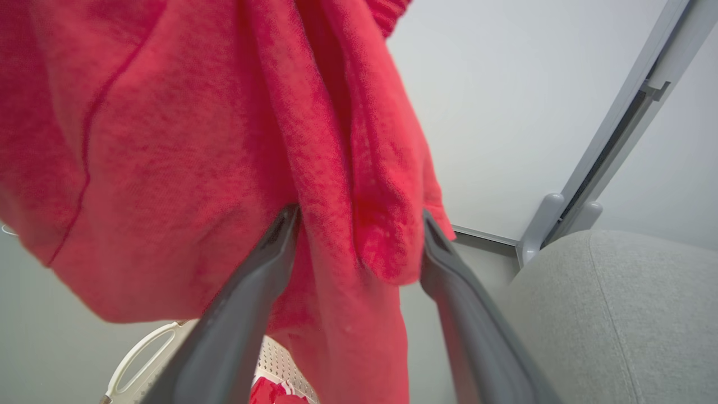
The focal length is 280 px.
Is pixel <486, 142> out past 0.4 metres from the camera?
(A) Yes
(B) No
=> A
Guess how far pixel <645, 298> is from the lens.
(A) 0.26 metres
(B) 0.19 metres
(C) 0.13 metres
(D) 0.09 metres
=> A
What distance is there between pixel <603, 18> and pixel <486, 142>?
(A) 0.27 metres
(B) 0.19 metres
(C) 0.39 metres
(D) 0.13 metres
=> A
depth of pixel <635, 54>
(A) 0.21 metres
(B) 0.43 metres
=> B
